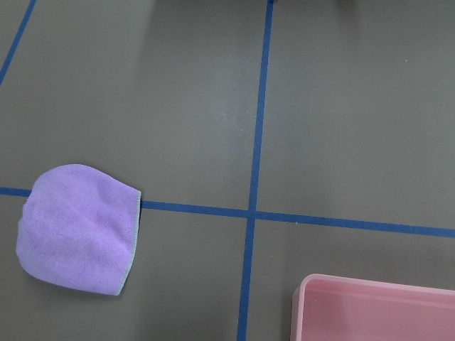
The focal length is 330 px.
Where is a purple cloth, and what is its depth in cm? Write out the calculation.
Pixel: (79, 222)
Opposite edges: (64, 286), (95, 169)
Size in the image = sqrt((95 - 64)^2 + (286 - 169)^2) = 121 px
Actual size: about 14.5 cm
Depth = focal length * actual size / size in the image = 330 * 14.5 / 121 = 39.5 cm
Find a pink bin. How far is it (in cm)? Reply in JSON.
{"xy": [334, 308], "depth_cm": 37.6}
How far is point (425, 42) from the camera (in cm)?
50.3
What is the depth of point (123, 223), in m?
0.412
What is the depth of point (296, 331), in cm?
30.6
